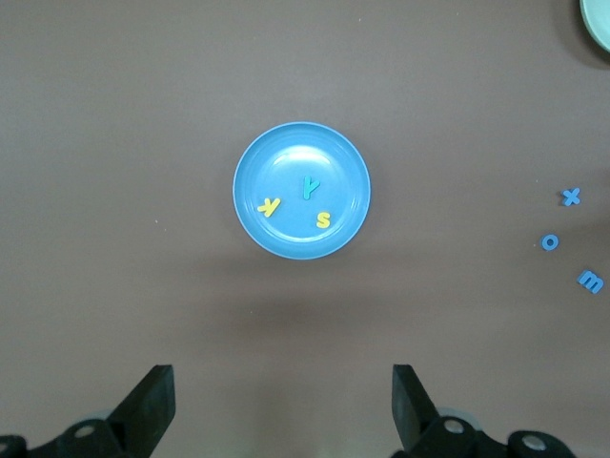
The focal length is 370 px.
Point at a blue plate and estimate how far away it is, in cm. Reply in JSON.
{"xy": [301, 183], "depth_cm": 54.9}
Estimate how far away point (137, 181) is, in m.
0.55
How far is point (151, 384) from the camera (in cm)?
13.1
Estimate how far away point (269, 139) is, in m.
0.53
